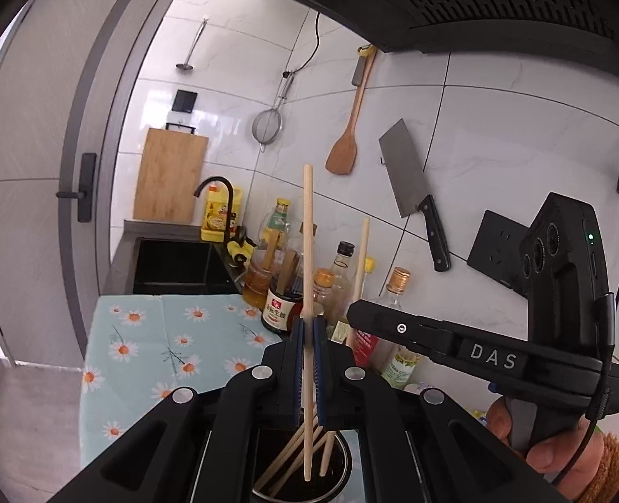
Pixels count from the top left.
> Tell me the distance between the surface at <432, 290> and the surface at <206, 402>.
399 millimeters
> Check: the surface at <432, 290> nearer than 200 millimeters to camera? True or false?
false
> From the camera, how far is the surface at <133, 140>?
734 millimeters
> How far away does the surface at <405, 382> sit from the point where this was shot?
365 millimeters
> Check: the surface at <206, 402> nearer than 50 millimeters to camera? True or false?
false
